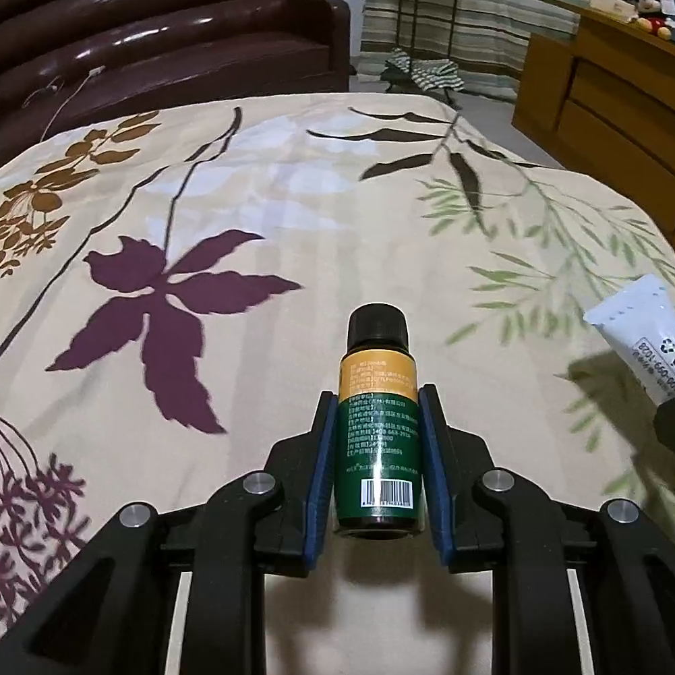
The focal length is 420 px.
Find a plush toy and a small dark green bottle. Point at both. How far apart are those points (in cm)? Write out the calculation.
Plush toy: pixel (653, 7), depth ≈ 95.5 cm
Small dark green bottle: pixel (376, 471), depth ≈ 9.4 cm
Difference in the image plane ≈ 149.5 cm
Depth difference = 95.5 − 9.4 = 86.1 cm
Distance = √(difference in the image plane² + depth difference²) = √(149.5² + 86.1²) = 172.5 cm
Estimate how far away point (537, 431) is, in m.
0.154
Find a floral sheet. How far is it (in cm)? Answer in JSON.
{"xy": [110, 324], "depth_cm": 17.3}
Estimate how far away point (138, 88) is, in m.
1.192
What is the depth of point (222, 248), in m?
0.212
